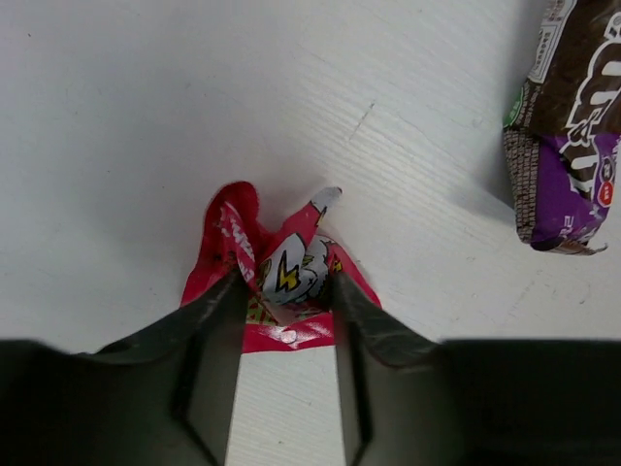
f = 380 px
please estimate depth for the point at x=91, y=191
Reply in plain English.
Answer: I'd say 14.8 cm.
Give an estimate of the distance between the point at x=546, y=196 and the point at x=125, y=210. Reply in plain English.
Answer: About 16.1 cm.
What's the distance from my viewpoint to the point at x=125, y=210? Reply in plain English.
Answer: Depth: 15.1 cm.
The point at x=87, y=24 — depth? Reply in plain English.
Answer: Looks like 13.0 cm.
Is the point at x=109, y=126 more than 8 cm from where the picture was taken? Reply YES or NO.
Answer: YES.
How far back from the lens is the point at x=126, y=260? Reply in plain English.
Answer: It's about 15.8 cm away.
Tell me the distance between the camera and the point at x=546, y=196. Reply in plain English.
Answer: Somewhere near 13.9 cm.
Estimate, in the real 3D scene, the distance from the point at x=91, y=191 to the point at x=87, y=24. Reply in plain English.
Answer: Roughly 5.9 cm in a straight line.
